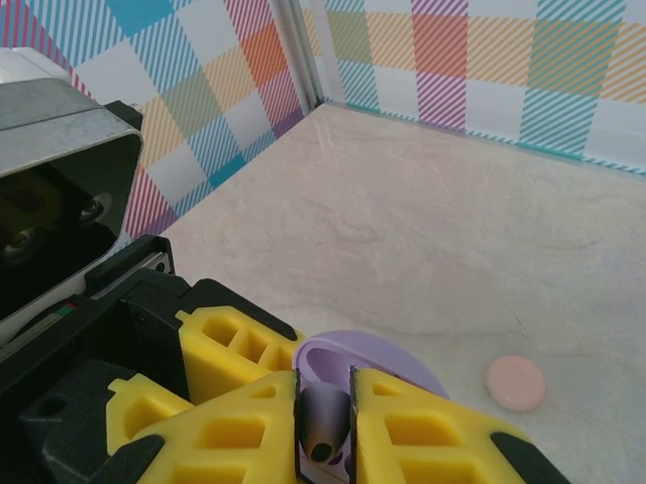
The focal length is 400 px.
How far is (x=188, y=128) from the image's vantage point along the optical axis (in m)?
0.68

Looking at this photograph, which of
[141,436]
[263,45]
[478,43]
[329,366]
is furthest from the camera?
[263,45]

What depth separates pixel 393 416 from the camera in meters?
0.07

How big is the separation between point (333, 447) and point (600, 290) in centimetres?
43.2

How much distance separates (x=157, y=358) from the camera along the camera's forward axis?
0.12 m

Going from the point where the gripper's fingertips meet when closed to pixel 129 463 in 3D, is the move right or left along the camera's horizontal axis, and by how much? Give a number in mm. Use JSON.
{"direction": "left", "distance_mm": 28}

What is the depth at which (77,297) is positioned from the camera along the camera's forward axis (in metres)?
0.12

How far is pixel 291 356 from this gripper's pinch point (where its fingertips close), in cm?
3.0

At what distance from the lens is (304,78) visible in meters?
0.81

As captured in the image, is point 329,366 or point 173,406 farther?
point 329,366

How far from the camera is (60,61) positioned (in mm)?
516

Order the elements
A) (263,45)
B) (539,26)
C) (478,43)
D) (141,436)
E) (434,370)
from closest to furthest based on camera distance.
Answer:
(141,436), (434,370), (539,26), (478,43), (263,45)

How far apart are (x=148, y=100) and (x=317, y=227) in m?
0.34

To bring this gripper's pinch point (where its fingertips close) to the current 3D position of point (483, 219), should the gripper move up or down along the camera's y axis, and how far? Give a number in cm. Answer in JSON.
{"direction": "up", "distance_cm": 6.6}

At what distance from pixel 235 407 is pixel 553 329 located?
0.41 m

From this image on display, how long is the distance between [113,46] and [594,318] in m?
0.68

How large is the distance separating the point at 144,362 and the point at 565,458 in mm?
348

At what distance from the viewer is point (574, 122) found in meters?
0.52

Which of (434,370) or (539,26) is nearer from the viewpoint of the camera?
(434,370)

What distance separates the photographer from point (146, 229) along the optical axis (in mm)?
701

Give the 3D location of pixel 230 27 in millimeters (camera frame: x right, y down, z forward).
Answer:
(-149, -368, 670)

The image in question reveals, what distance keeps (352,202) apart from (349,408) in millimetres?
512

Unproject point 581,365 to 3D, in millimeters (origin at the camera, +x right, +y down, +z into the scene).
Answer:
(243, 113, 362)

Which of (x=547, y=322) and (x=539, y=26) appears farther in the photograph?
(x=539, y=26)

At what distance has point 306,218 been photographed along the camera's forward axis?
58.9 centimetres

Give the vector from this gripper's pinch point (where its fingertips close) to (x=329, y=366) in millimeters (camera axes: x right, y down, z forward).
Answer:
(2, 1, 23)

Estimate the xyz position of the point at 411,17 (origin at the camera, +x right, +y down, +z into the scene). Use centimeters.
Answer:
(13.8, -33.5, 58.4)
